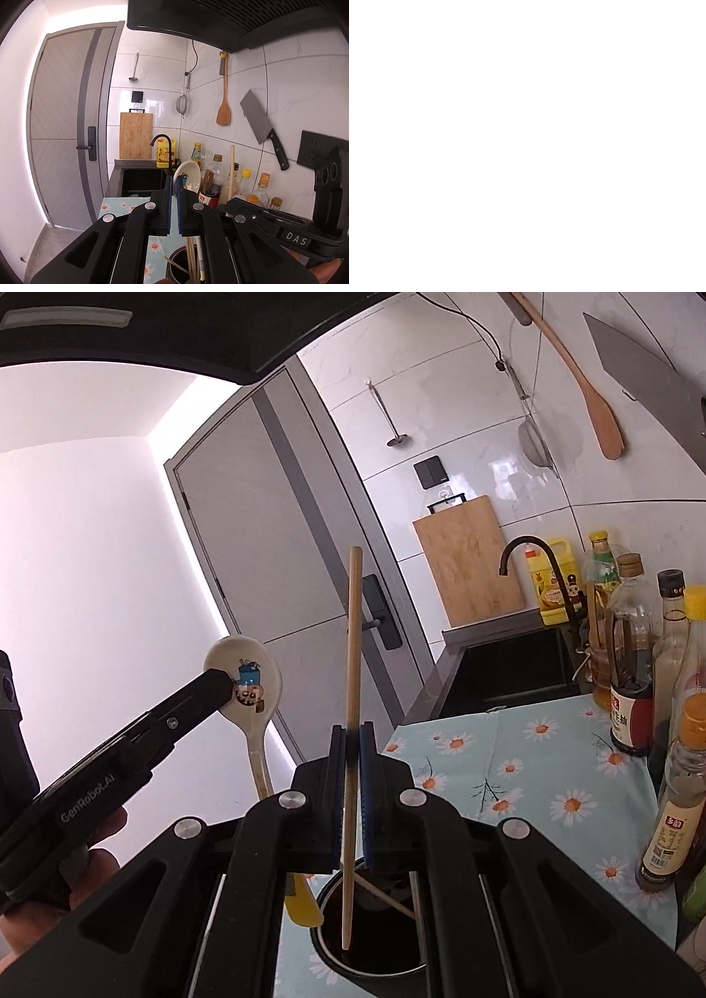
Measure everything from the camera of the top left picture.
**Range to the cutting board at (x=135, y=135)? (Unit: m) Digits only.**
1.006

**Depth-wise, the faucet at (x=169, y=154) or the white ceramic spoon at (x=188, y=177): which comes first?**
white ceramic spoon

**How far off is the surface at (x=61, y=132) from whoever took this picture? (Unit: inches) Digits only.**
33.0

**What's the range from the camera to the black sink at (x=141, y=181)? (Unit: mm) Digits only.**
1005

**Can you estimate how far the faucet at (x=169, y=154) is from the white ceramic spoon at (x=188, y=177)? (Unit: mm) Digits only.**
836

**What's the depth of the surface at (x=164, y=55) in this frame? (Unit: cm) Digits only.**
95.0

